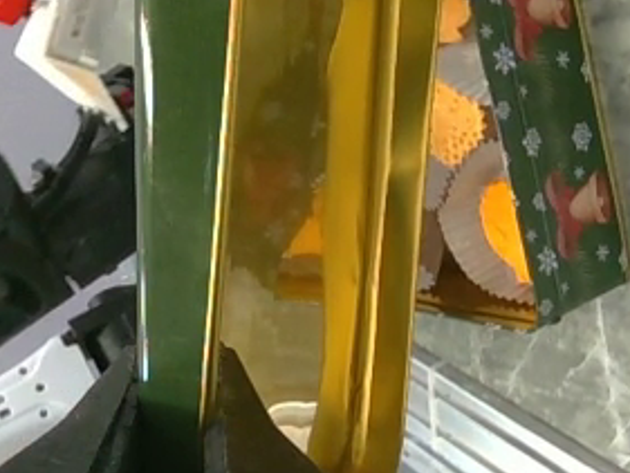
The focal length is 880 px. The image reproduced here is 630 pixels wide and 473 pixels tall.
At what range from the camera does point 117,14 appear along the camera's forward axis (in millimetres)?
405

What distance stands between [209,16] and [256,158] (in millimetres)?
61

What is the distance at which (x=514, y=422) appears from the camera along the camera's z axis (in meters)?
0.49

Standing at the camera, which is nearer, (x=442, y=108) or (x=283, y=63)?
(x=283, y=63)

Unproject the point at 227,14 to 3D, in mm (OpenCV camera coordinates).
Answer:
(-10, -25, 98)

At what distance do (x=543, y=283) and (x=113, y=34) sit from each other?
0.22m

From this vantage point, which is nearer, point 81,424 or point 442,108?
point 81,424

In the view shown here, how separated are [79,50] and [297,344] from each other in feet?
0.84

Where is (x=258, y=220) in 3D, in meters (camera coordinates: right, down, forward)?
(-0.011, -0.003, 0.163)

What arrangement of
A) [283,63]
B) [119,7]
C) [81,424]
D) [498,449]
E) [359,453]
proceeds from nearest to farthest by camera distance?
1. [81,424]
2. [283,63]
3. [359,453]
4. [119,7]
5. [498,449]

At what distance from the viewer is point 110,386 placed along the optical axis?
0.389 feet

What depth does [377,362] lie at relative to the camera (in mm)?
205

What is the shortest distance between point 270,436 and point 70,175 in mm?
336

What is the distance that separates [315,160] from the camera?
0.18m

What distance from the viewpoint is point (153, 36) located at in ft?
0.33

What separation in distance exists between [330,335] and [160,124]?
0.10 metres

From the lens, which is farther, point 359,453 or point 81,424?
point 359,453

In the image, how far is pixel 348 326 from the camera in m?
0.20

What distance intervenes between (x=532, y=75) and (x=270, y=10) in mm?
220

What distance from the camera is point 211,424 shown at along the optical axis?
10.9 centimetres

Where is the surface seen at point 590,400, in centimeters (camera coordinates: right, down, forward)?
(13.1, 7.9, 43.8)

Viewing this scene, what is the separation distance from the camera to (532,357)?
0.46 metres

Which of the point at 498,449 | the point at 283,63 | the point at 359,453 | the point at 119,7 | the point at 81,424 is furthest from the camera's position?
the point at 498,449
